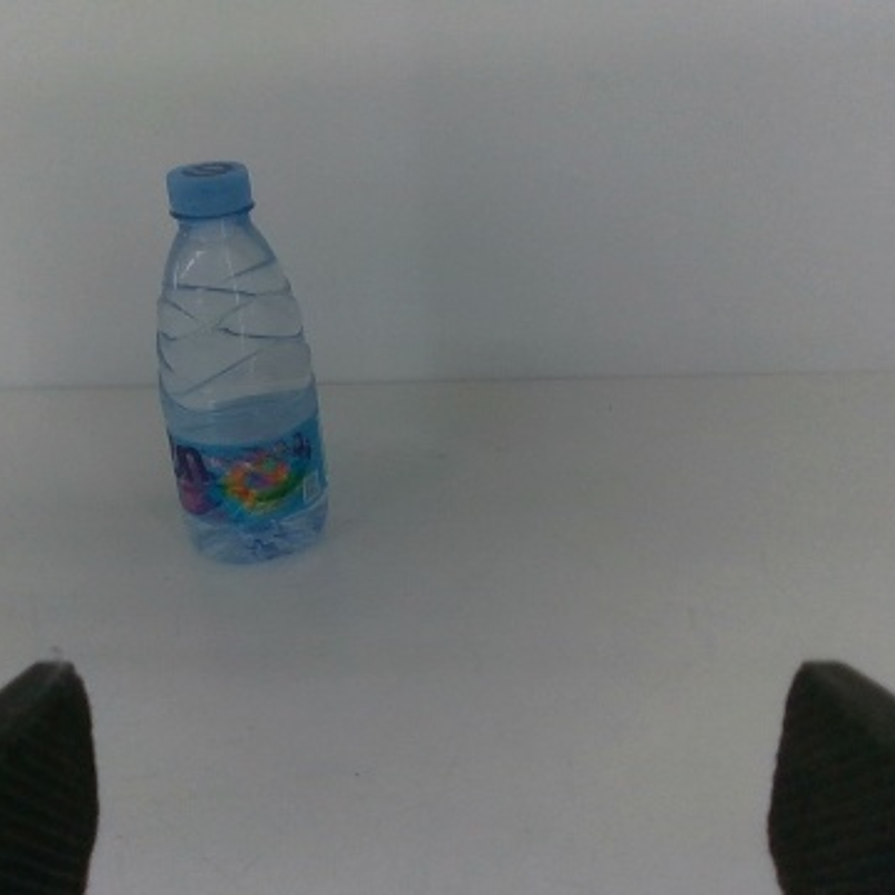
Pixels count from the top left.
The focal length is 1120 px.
Query: how far till the fingertips are even with the bottle
[mm]
Result: The bottle lies ahead of the gripper tips, along the gripper axis, by 329 mm.
Query: gripper axis vs the bottle: inside 50 mm? Return a boolean.
Result: False
